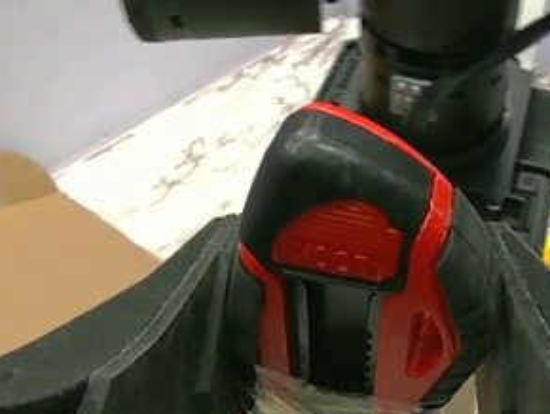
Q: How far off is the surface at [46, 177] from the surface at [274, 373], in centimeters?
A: Straight line: 66.7 centimeters.
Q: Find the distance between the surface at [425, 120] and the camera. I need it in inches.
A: It's roughly 10.0 inches from the lens.
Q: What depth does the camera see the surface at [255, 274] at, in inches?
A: Close to 4.3 inches.
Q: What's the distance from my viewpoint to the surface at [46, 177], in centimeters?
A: Its depth is about 75.2 centimeters.
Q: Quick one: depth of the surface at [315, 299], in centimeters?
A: Looks like 10.8 centimeters.
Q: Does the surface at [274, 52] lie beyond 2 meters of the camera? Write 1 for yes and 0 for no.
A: 0
